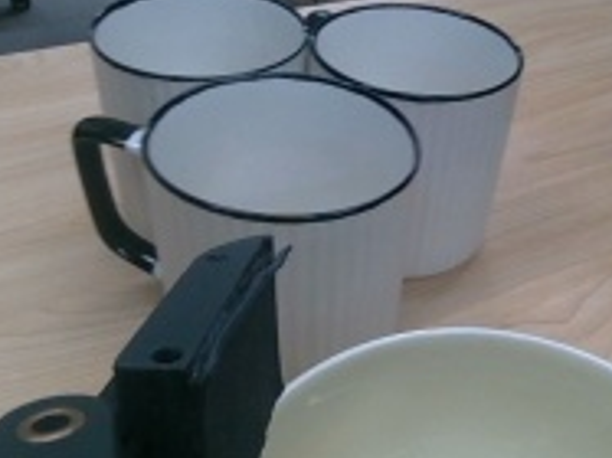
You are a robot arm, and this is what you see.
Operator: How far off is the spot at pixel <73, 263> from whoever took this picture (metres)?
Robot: 0.327 metres.
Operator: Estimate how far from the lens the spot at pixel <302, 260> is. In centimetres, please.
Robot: 20.8 centimetres.
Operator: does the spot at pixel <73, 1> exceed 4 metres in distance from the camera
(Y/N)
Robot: N.
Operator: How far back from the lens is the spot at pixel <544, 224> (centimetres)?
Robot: 35.2 centimetres.
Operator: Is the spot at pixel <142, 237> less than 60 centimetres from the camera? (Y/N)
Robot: Y.
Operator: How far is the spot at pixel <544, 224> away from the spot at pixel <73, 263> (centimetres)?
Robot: 22.5 centimetres.
